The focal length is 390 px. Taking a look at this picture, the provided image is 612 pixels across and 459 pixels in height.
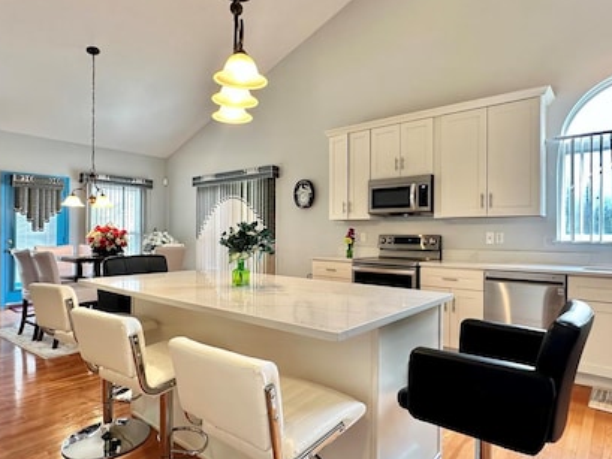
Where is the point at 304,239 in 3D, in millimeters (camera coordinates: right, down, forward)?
(-16, 153, 5562)

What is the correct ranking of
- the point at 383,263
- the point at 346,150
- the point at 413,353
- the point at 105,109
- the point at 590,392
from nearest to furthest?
the point at 413,353
the point at 590,392
the point at 383,263
the point at 346,150
the point at 105,109

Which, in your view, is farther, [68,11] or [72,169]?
[72,169]

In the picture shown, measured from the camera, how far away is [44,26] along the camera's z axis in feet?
14.1

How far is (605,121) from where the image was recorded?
3.41 m

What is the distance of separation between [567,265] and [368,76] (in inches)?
120

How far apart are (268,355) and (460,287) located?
2344 mm

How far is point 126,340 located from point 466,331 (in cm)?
145

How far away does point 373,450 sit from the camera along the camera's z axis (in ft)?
4.70

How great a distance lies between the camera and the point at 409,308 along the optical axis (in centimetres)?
153

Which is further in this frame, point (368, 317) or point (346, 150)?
point (346, 150)

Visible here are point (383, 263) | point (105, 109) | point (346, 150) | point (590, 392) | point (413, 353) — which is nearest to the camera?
point (413, 353)

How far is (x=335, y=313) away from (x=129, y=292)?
1.16 meters

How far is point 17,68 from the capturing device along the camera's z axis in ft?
15.8

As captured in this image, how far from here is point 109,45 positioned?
4.74 meters

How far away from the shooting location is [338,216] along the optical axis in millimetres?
4836

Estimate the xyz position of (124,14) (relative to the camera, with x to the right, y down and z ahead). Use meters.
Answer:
(-1.97, -2.35, 4.37)

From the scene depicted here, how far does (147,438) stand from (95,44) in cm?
442

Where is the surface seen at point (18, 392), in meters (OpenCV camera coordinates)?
(-2.13, 1.22, 2.95)

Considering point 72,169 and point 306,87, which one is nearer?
point 306,87

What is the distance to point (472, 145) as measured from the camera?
3.79 meters

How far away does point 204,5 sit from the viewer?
4.50 meters

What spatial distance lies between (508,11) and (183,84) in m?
4.27
